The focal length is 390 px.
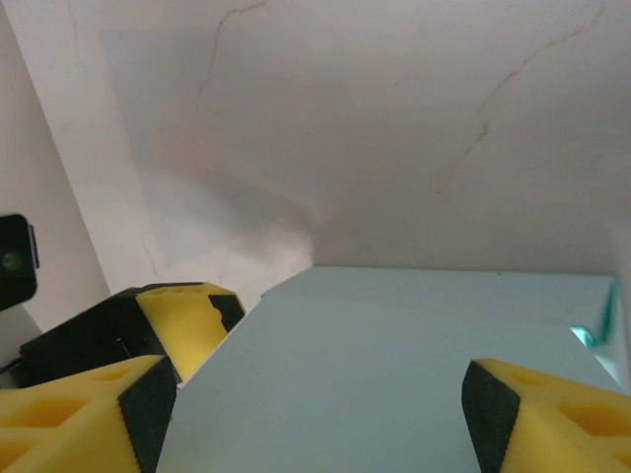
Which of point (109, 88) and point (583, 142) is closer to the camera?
point (583, 142)

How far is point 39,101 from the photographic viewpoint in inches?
19.51

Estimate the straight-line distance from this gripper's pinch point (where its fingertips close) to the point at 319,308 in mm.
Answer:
80

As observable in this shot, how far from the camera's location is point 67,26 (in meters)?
0.352

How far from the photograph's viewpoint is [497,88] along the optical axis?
5.31 inches

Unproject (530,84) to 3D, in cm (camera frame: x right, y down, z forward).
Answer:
(7.2, -5.1, 12.8)

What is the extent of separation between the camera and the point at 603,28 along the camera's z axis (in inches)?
4.37

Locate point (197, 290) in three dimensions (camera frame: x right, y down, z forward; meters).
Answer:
(-0.068, 0.032, 0.227)

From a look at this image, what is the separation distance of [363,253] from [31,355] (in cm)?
16.7

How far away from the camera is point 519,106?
13.3 centimetres

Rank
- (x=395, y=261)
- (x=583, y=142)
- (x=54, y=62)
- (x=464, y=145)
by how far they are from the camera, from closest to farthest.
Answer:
(x=583, y=142), (x=464, y=145), (x=395, y=261), (x=54, y=62)

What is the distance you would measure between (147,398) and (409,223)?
13.4 cm

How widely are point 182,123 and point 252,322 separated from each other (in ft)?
0.565

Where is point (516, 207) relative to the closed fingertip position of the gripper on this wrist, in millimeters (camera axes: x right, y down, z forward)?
(75, -45, 52)

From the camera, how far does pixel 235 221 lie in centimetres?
28.1

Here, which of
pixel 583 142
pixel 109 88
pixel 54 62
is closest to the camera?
pixel 583 142

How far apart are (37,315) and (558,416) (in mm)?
700

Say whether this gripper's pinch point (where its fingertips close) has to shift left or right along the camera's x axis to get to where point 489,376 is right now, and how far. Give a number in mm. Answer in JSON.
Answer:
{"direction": "right", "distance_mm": 36}

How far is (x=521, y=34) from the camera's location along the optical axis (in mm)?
125

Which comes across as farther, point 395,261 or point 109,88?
point 109,88

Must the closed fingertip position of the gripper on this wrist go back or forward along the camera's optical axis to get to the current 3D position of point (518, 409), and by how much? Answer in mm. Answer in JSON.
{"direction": "back", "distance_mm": 24}

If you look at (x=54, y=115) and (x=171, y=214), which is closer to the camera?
(x=171, y=214)

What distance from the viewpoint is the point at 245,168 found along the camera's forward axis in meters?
0.250

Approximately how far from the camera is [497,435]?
7.8 cm

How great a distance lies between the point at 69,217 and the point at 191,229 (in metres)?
0.368

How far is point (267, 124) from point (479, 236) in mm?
130

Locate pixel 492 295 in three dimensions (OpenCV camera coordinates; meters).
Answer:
(0.068, 0.022, 0.147)
